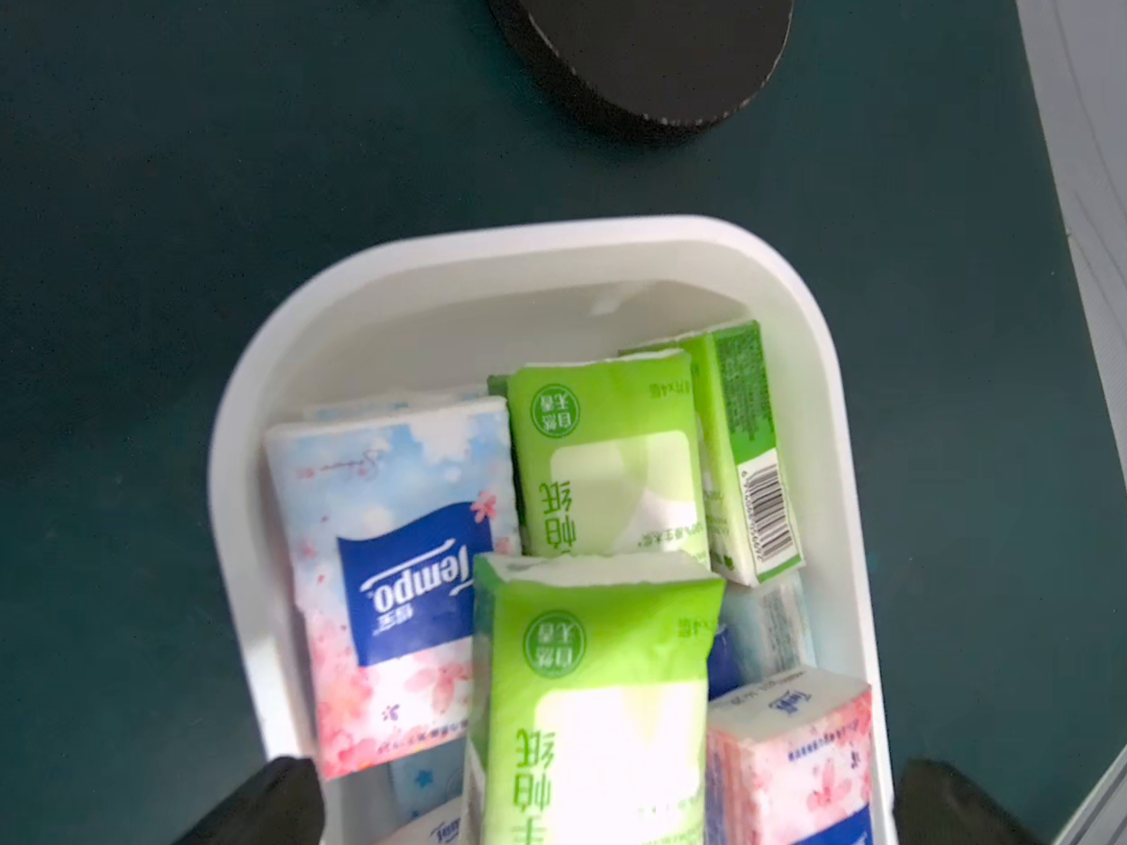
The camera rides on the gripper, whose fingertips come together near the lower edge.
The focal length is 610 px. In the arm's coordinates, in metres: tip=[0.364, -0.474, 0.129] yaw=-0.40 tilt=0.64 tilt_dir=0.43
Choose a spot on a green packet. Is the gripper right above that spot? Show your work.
Green packet: at (586, 755)
Going straight down, the gripper lands at: (553, 732)
Error right in the image ≈ 0.006 m
Error up in the image ≈ -0.005 m
Image right, in the arm's axes = (cos(yaw), sin(yaw)) = (cos(-0.40), sin(-0.40)) = (0.921, -0.389)
Image up, in the arm's axes = (-sin(yaw), cos(yaw)) = (0.389, 0.921)
Move = error right × image right + error up × image up = 0.006 × (0.921, -0.389) + (-0.005) × (0.389, 0.921) = (0.004, -0.007) m
Goal = tip + move = (0.364, -0.474) + (0.004, -0.007) = (0.368, -0.481) m
Distance to move = √(0.004² + (-0.007)²) = 0.008 m
Lined up (within 0.02 m)? 0.008 < 0.02, so yes
